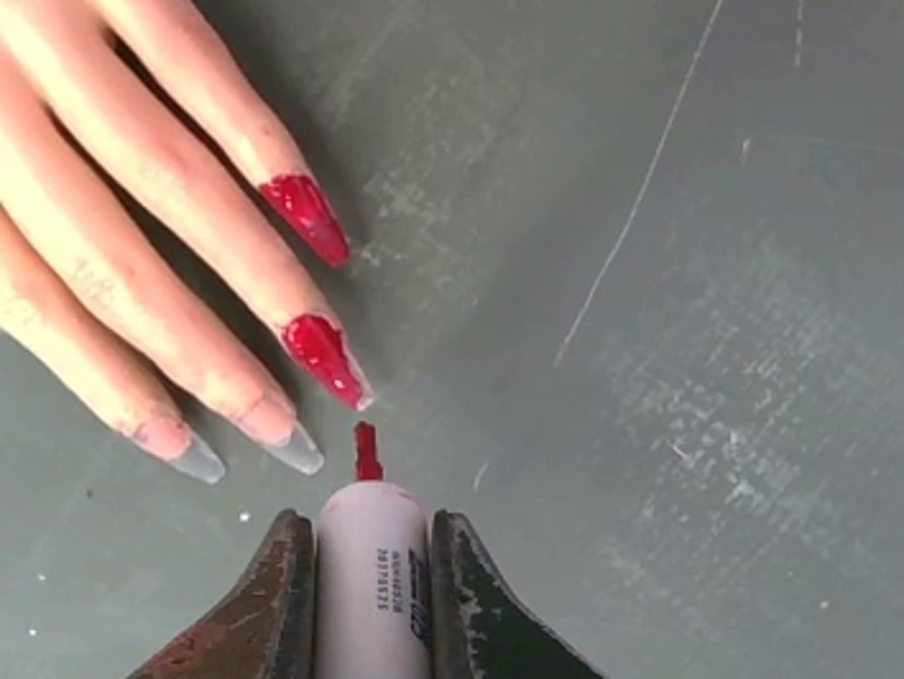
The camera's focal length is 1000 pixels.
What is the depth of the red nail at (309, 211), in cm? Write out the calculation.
True size ≈ 2.0 cm
Endpoints: (277, 176), (348, 252)
Size in pixels = sqrt((348 - 277)^2 + (252 - 176)^2) = 104 px
Distance from the camera = focal length * true size / size in pixels = 1000 * 2.0 / 104 = 19.2 cm
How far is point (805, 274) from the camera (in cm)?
19.4
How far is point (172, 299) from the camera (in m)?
0.190
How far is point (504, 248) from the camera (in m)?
0.201
